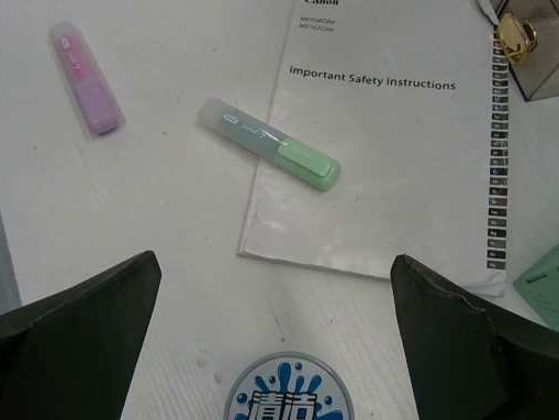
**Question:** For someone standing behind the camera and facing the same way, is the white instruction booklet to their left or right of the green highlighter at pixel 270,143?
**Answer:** Right.

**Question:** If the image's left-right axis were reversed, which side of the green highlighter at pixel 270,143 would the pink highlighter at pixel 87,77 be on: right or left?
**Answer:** Right.

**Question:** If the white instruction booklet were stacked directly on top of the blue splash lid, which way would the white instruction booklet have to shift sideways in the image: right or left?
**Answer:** Left.

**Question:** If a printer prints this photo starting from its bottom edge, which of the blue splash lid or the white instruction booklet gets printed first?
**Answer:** The blue splash lid.

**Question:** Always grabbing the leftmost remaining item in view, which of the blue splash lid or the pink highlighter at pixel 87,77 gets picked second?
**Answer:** The blue splash lid.

